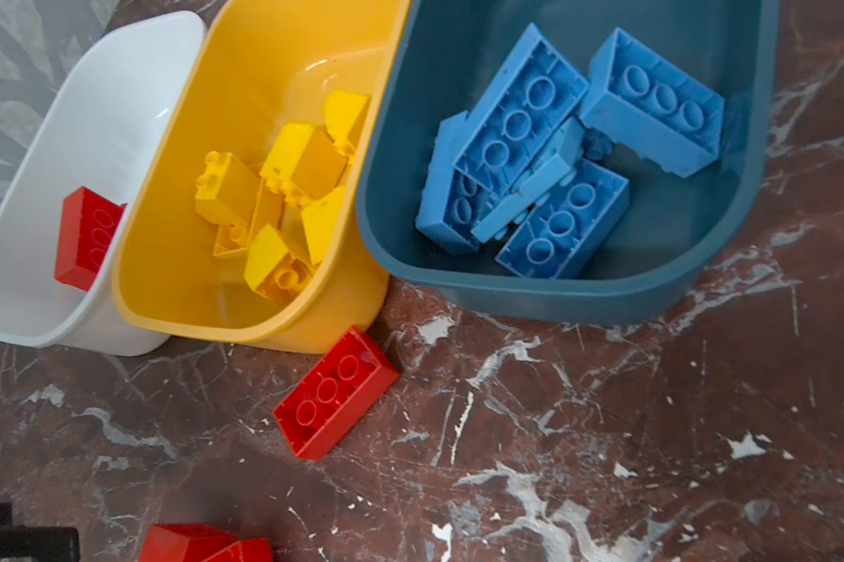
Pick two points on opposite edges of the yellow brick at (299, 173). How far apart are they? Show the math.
Actual span ≈ 4.8 cm
Opposite edges: (286, 199), (323, 129)
Span in pixels = √((323 - 286)² + (199 - 129)²) = 79 px
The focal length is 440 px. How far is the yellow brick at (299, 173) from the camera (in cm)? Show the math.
Distance = focal length × actual span / span in pixels = 440 × 4.8 / 79 = 26.7 cm
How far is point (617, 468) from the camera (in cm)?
19.6
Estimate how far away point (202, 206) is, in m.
0.28
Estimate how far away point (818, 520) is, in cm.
16.7
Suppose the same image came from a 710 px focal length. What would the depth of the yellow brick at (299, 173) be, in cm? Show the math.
Distance = focal length × actual span / span in pixels = 710 × 4.8 / 79 = 43.1 cm
